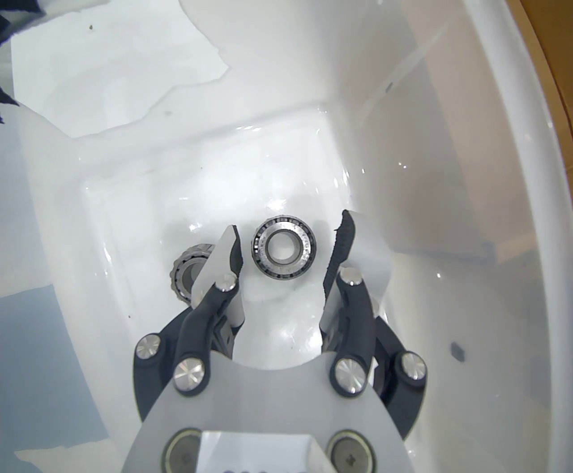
Prompt: would the steel roller bearing at (x=284, y=251) be more than 74 millimeters across
Reply YES or NO.
Response: NO

Prompt: If I'm looking through this camera, how far away is the white bin at (x=492, y=134)? No need to be exact.
Response: ~55 millimeters

